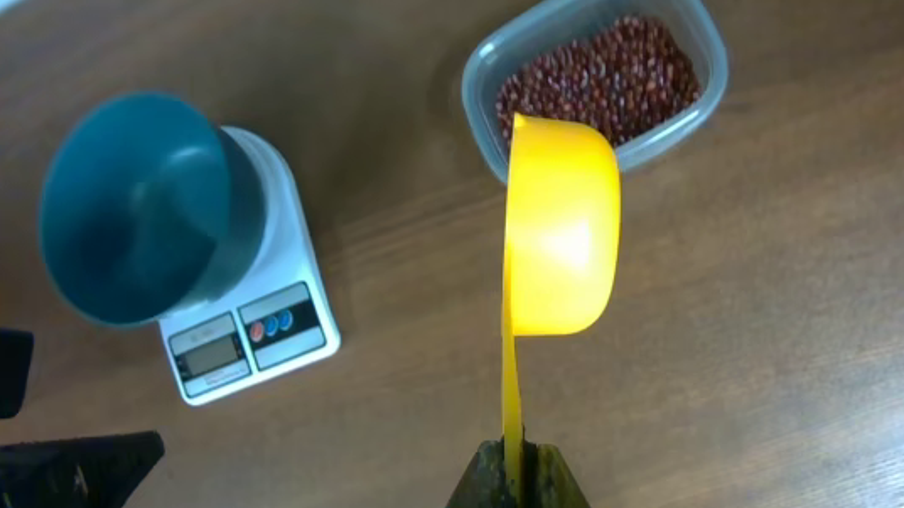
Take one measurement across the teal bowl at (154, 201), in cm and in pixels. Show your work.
Actual size ~ 16.9 cm
Edge pixels: (41, 240), (253, 169)
Size in pixels = sqrt((253 - 41)**2 + (240 - 169)**2) = 224 px
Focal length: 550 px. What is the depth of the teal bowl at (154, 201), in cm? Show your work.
Depth = focal length * actual size / size in pixels = 550 * 16.9 / 224 = 41.5 cm
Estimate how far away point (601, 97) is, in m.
0.373
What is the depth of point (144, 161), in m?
0.444
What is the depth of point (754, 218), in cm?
38.1
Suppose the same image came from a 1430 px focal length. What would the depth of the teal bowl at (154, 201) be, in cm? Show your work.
Depth = focal length * actual size / size in pixels = 1430 * 16.9 / 224 = 107.9 cm
